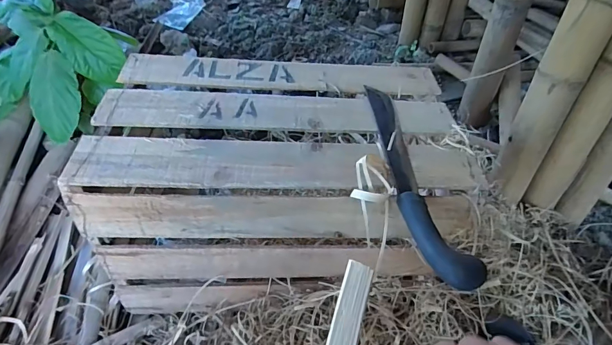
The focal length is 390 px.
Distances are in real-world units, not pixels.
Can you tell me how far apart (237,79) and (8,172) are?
2.055 ft

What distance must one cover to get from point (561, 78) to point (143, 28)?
143.3cm

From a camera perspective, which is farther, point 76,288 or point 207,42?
point 207,42

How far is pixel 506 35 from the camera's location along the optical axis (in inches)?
42.40

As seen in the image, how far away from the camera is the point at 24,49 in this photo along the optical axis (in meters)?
0.942

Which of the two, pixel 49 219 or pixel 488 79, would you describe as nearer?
pixel 49 219

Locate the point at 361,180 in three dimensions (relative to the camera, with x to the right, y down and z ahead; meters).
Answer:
(0.075, 0.011, 0.524)

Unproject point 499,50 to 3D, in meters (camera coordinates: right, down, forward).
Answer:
(0.546, -0.344, 1.102)

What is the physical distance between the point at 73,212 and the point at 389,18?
1.585 metres

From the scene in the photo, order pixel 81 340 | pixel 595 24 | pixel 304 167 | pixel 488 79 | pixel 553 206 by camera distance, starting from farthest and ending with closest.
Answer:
pixel 488 79, pixel 553 206, pixel 81 340, pixel 595 24, pixel 304 167

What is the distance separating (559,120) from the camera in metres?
0.769

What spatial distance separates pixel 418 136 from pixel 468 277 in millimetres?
256

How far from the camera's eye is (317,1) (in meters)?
1.830

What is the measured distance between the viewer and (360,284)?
0.754 feet

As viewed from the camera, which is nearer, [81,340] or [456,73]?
[81,340]

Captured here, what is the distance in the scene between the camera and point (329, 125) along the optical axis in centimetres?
63.2

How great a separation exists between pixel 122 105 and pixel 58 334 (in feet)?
1.472

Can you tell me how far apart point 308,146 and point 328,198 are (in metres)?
0.096

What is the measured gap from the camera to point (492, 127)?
127.3cm

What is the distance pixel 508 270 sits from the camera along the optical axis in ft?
2.233

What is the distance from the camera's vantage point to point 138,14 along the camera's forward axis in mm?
1606

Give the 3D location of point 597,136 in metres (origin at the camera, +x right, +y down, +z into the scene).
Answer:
(0.591, -0.072, 0.790)

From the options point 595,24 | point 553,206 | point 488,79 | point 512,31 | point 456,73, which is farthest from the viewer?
point 456,73
